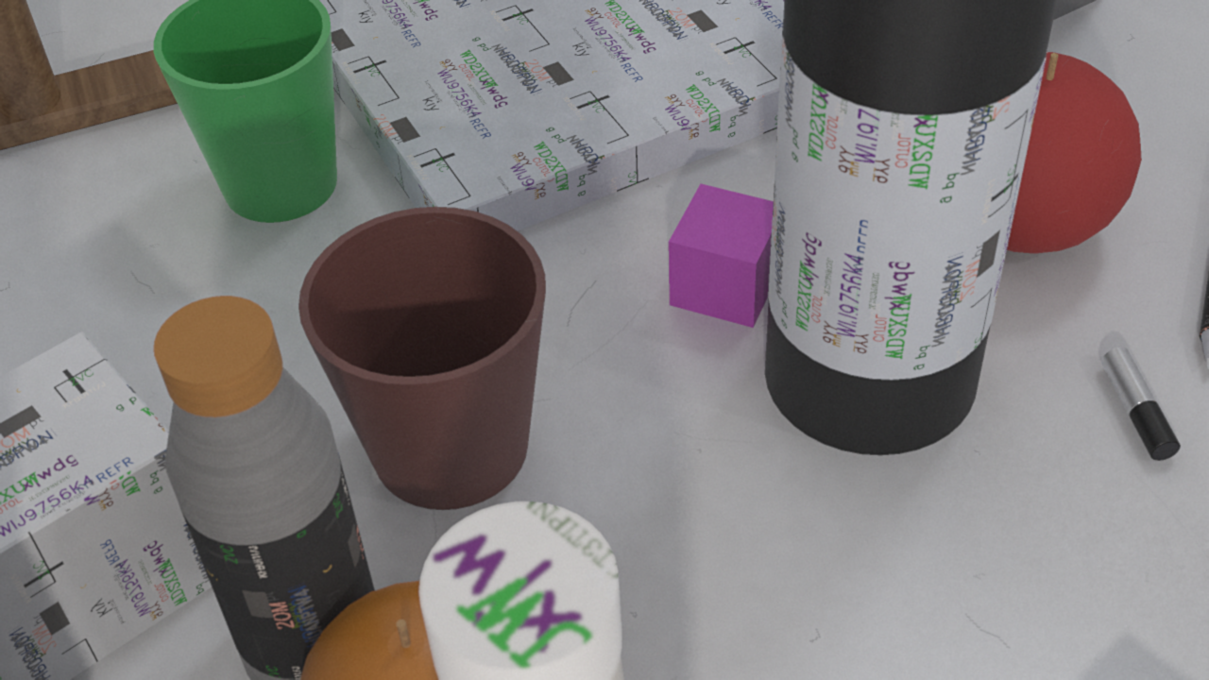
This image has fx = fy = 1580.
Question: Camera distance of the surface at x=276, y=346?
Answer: 16 in

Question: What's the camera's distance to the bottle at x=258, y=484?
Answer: 16 in

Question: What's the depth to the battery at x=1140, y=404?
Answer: 21 in

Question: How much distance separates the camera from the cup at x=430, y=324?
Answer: 22 in

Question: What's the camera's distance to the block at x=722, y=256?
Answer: 22 in

